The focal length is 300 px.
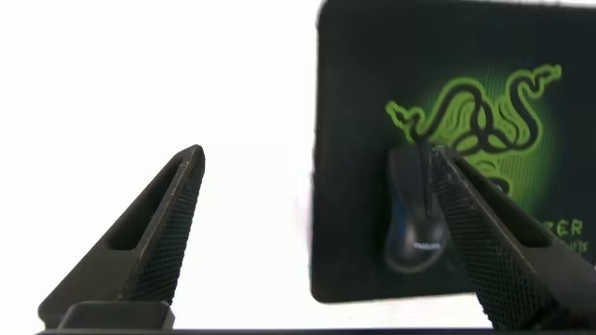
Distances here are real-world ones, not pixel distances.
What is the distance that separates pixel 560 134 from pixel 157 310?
1.073 ft

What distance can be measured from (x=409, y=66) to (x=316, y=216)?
0.451 feet

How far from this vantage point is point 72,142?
0.696ft

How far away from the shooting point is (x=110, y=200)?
0.222 m

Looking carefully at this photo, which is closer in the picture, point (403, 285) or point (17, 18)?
point (17, 18)

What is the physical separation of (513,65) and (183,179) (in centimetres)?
27.0

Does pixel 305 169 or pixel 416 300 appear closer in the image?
pixel 305 169

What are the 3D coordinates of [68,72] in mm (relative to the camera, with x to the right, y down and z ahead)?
(-154, -65, 205)

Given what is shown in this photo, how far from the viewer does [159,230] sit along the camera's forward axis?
3.19 inches

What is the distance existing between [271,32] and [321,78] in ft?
0.161

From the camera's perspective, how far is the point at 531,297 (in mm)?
68

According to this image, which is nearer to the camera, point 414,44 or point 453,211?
point 453,211

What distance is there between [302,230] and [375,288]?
85 mm

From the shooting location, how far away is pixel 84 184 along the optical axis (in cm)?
21.8

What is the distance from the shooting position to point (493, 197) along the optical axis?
90 millimetres

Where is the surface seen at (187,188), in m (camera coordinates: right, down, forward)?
(-0.036, 0.008, 0.103)

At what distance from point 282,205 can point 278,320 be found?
0.102 metres

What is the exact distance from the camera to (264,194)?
0.235 metres

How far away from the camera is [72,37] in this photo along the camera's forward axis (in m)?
0.202

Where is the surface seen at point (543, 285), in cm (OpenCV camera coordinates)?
(5.5, 2.6, 6.5)

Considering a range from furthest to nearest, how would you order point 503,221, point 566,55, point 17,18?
point 566,55 → point 17,18 → point 503,221

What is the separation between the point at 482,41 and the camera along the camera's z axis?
23.4cm

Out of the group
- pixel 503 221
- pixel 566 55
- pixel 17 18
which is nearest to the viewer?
pixel 503 221
